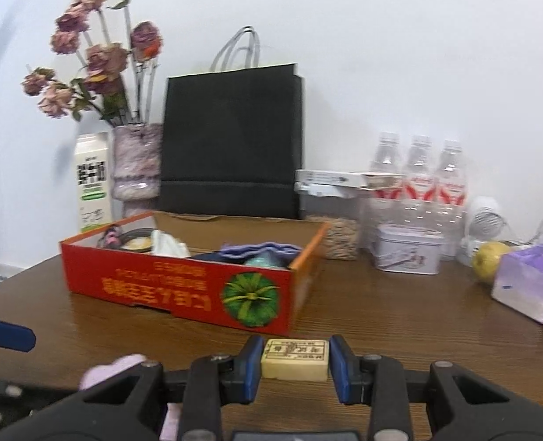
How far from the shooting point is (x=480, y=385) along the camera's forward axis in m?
0.064

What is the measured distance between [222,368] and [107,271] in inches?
12.55

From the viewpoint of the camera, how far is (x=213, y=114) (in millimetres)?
543

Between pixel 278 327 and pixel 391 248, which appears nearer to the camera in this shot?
pixel 278 327

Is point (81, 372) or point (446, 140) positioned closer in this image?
point (81, 372)

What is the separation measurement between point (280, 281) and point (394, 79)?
47.9cm

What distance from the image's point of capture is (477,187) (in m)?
0.548

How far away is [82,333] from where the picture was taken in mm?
291

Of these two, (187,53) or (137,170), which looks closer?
(137,170)

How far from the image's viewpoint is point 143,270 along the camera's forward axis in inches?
13.15

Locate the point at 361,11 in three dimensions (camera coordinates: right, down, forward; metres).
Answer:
(0.166, -0.428, 0.542)

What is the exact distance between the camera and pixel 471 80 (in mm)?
513

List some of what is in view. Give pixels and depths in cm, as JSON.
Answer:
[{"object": "black paper bag", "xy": [230, 142], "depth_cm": 54.0}, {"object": "purple cloth", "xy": [261, 250], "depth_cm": 35.2}, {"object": "purple tissue pack", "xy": [533, 280], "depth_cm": 31.1}, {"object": "tin", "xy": [408, 249], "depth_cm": 47.4}, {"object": "milk carton", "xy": [93, 181], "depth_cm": 57.7}, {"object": "red cardboard box", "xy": [181, 287], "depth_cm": 32.4}]

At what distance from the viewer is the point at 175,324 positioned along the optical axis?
12.65 inches

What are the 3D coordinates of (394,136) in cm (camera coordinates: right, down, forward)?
(21.7, -15.7, 55.0)

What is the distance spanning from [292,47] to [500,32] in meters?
0.440

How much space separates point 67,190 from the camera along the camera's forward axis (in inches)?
31.10

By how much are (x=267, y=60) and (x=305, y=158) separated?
0.720ft
